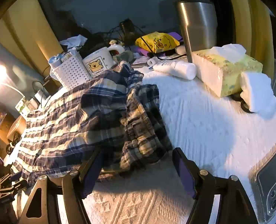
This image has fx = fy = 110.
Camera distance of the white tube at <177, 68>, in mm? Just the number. 190
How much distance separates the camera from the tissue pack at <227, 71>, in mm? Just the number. 108
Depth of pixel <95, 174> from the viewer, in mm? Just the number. 85
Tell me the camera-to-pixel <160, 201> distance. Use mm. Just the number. 84
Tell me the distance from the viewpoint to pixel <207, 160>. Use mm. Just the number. 96
